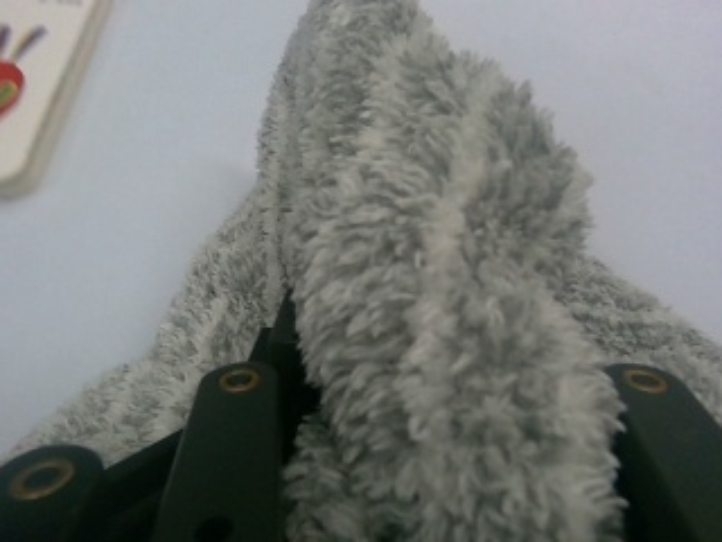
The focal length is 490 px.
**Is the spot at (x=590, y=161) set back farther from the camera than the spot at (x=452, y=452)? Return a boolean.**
True

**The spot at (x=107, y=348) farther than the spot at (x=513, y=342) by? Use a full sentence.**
The spot at (x=107, y=348) is more remote from the camera than the spot at (x=513, y=342) by 4 in.

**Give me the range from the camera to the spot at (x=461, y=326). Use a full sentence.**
The z-distance from the camera to the spot at (x=461, y=326) is 3 in.

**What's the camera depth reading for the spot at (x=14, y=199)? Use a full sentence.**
In this image, the depth of the spot at (x=14, y=199) is roughly 7 in.

